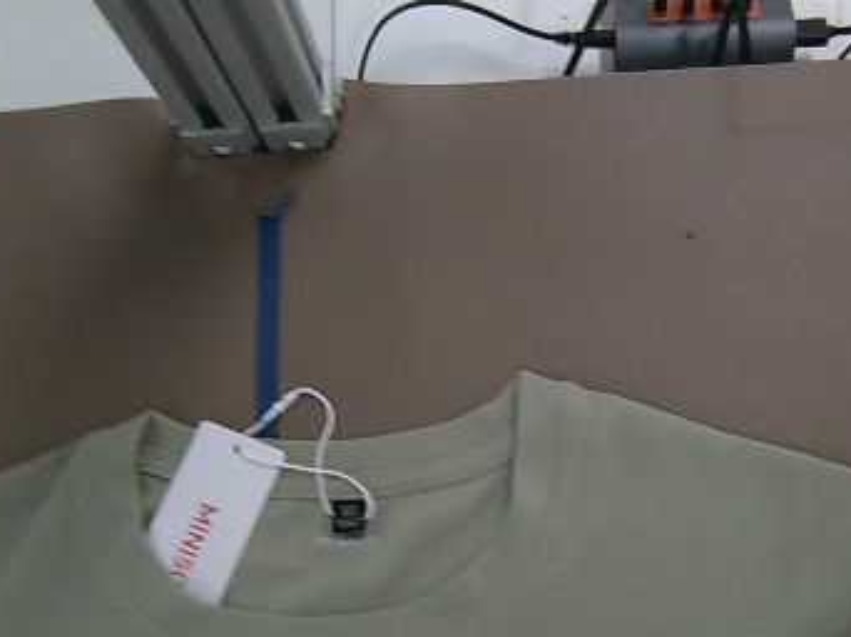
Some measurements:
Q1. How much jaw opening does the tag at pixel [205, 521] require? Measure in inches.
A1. 1.6 inches

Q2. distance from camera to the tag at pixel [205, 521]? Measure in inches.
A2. 19.1 inches

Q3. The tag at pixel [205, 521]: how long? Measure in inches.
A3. 2.6 inches

